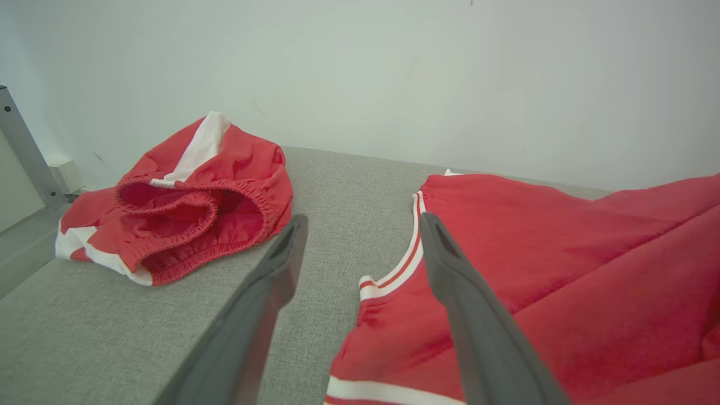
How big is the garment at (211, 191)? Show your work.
Physical size ≈ 20.7 cm
Opposite edges: (94, 261), (281, 150)
Size in pixels = √((281 - 94)² + (261 - 150)²) = 217 px
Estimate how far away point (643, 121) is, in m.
0.530
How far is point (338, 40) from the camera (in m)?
0.520
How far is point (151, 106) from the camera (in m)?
0.623
